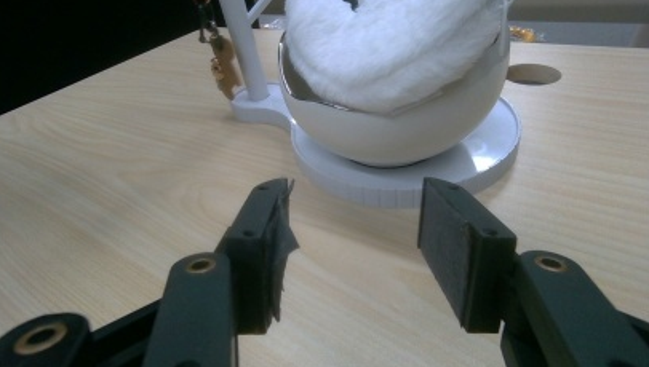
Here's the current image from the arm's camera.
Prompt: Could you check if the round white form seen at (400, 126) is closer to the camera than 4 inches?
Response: nope

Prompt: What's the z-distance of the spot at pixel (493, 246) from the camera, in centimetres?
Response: 7.0 centimetres

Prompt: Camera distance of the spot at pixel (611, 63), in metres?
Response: 0.322 metres

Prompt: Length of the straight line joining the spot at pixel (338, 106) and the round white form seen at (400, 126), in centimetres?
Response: 3.3 centimetres

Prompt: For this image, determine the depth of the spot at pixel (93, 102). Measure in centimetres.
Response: 42.1 centimetres

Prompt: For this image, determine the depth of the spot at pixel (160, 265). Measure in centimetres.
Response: 20.8 centimetres

